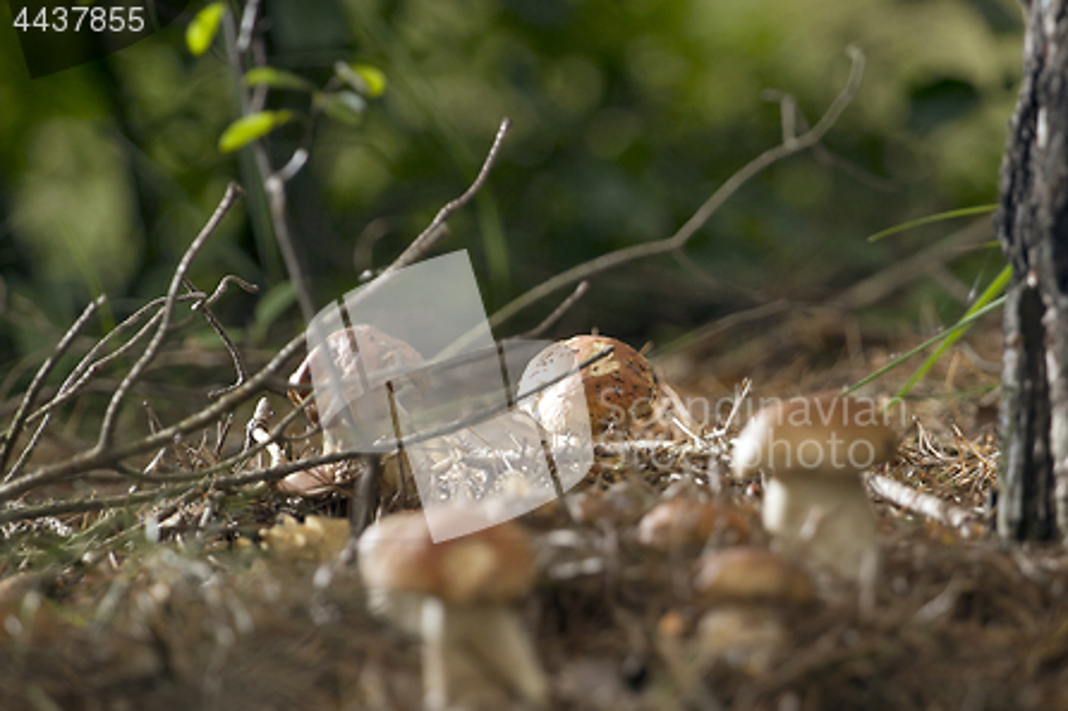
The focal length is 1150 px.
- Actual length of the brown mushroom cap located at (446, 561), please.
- 63 millimeters.
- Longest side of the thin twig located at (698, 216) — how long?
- 244 millimeters.
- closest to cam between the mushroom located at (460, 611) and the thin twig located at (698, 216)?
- The mushroom.
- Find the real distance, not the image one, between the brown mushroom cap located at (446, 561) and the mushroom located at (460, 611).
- 21 millimeters.
